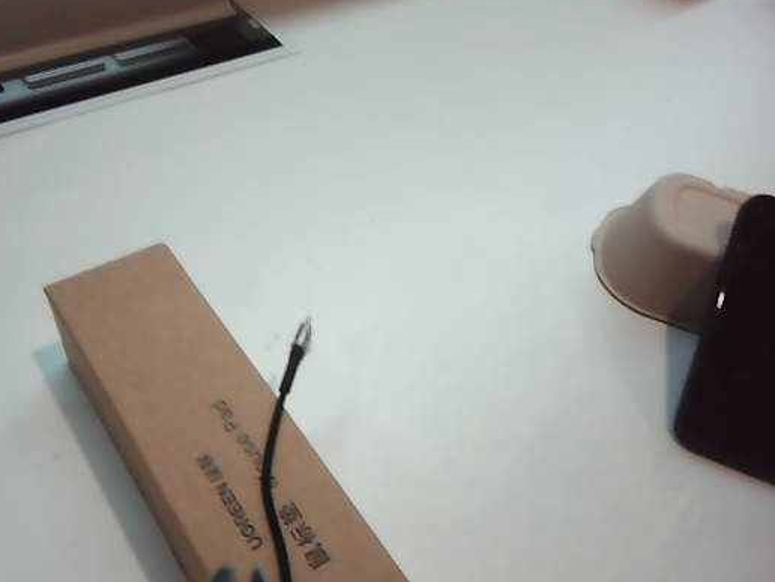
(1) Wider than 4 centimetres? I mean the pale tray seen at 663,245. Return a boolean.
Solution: True
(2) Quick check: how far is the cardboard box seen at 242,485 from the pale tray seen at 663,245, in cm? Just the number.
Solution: 32.5
